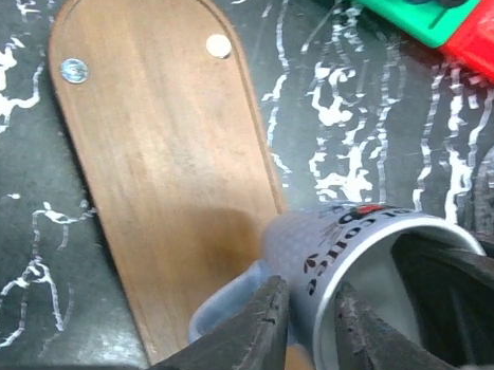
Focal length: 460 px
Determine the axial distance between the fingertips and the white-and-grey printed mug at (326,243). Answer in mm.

8 mm

